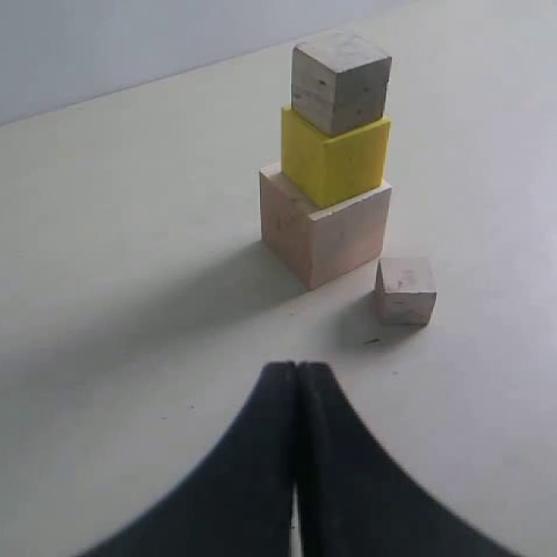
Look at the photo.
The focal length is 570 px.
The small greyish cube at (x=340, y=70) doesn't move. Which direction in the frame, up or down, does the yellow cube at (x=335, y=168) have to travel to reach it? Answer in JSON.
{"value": "up"}
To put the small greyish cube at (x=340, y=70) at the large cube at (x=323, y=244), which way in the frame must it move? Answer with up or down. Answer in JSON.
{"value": "down"}
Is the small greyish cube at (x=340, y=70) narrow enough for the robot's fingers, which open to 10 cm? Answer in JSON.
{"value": true}
